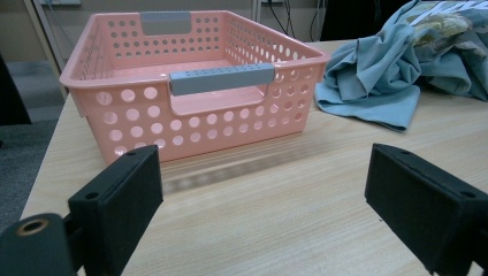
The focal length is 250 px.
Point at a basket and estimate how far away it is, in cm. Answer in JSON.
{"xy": [190, 86], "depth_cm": 17.4}
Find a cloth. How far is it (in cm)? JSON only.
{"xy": [397, 69], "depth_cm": 31.8}
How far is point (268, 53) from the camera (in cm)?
31.4
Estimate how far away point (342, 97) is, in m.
0.327
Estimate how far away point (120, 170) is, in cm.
7.5
